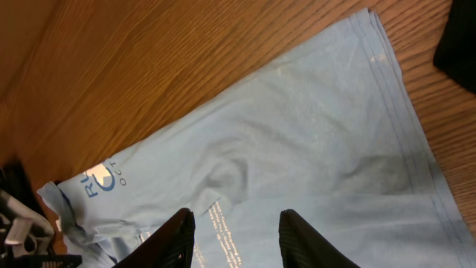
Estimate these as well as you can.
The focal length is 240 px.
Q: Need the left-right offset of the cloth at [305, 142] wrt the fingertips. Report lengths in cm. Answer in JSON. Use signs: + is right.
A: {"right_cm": 7.5}
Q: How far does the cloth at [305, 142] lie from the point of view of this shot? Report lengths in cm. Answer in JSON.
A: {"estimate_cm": 26.4}
